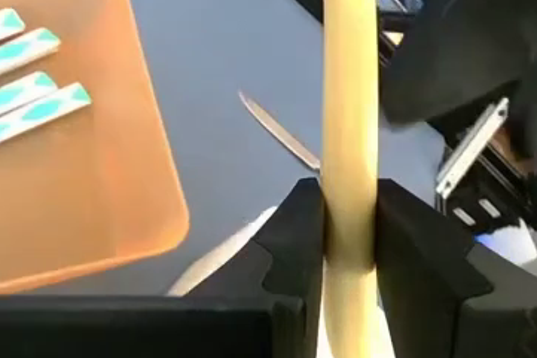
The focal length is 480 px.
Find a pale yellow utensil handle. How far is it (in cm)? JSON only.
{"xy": [350, 82], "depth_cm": 9.8}
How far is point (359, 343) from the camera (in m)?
0.102
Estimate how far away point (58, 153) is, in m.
0.288
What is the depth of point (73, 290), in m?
0.262
